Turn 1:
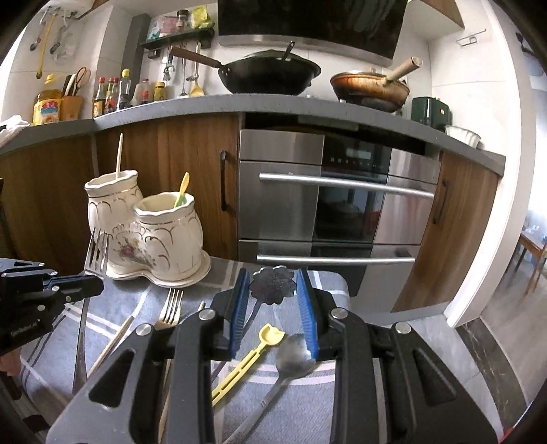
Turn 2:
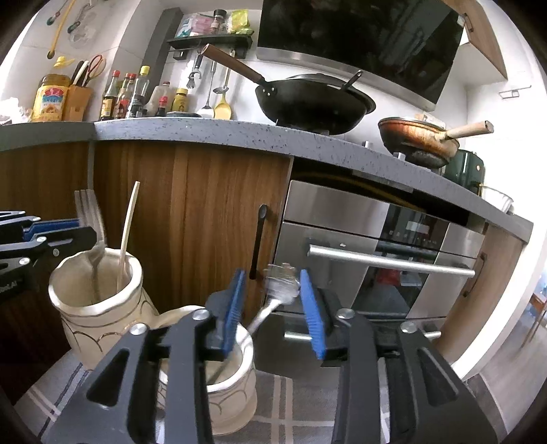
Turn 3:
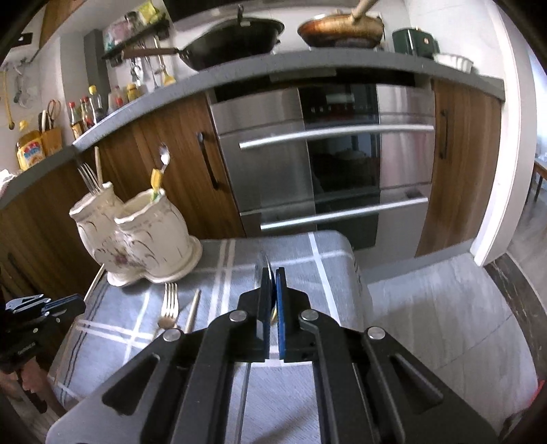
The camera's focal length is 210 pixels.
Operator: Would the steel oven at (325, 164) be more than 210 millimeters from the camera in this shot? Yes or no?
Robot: yes
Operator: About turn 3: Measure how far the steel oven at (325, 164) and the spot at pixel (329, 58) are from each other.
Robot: 262 millimeters
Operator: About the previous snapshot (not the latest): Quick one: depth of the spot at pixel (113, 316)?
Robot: 94 millimeters
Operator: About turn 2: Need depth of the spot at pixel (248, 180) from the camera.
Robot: 366 millimeters
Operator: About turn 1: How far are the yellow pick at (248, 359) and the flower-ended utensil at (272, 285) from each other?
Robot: 110 millimeters
